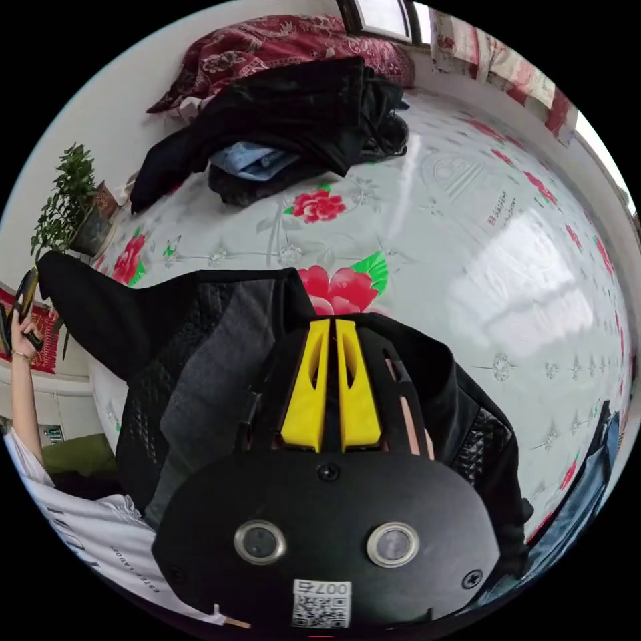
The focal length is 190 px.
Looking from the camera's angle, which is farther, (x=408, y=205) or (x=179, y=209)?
(x=179, y=209)

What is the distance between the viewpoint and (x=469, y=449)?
161 millimetres

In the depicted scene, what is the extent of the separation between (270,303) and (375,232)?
19.5 cm

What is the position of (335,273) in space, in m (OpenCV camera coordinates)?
(0.019, -0.075, 0.257)

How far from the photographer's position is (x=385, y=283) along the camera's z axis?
0.799 feet

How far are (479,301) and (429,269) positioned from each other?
91 millimetres

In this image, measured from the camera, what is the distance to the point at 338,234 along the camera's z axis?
0.273m

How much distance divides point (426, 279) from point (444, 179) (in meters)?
0.290

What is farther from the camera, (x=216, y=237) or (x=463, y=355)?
(x=216, y=237)

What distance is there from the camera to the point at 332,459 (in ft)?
0.157

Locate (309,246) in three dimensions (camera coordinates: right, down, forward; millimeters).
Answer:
(-20, -124, 275)

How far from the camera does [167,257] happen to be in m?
0.332

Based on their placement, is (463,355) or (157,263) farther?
(157,263)

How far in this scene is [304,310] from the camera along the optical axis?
233mm

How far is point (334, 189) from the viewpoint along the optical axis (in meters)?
0.301

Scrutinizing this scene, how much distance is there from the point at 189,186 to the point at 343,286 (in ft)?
2.000

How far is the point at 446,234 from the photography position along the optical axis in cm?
25.0

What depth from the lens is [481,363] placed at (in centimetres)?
19.8

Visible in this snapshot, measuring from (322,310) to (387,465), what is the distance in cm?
21.1

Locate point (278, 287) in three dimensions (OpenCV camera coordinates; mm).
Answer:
(-60, -54, 247)

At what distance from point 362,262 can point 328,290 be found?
0.066 metres
